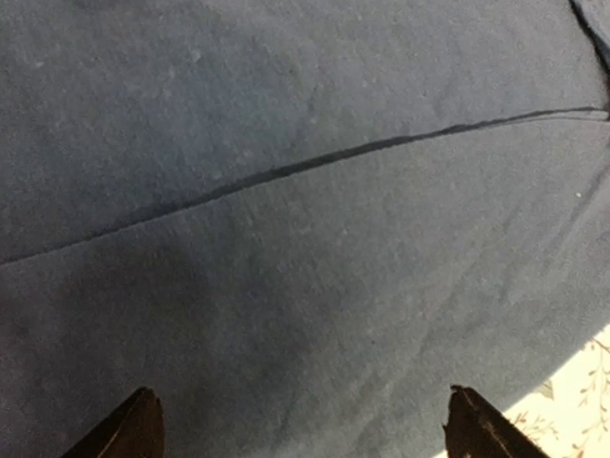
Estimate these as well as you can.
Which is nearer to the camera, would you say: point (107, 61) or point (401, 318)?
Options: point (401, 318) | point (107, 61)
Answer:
point (107, 61)
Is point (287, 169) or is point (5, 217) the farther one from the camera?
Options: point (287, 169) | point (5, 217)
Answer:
point (287, 169)
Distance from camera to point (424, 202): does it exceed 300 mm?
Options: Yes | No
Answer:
No
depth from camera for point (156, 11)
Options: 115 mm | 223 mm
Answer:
115 mm
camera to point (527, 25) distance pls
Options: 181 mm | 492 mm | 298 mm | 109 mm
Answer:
181 mm
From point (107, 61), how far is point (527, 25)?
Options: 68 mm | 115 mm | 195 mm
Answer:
195 mm
